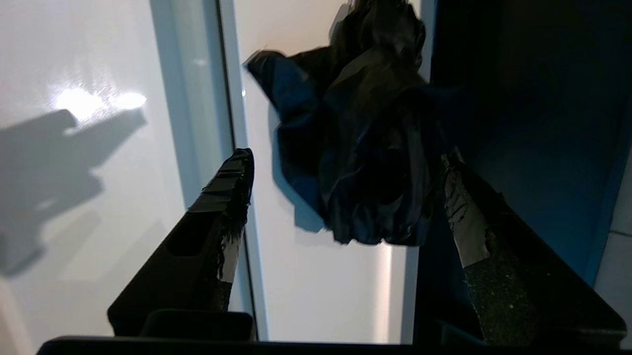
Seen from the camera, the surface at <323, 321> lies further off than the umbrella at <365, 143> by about 11.8cm.
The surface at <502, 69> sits 44.4cm from the camera.
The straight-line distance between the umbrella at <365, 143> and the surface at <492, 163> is 31.6cm.
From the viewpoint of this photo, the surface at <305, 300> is 32.9cm away.
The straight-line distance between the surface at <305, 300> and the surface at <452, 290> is 37.0cm.
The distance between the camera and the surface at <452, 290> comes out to 58.2cm.
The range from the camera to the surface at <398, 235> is 27.1cm.
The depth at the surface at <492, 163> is 46.6cm.
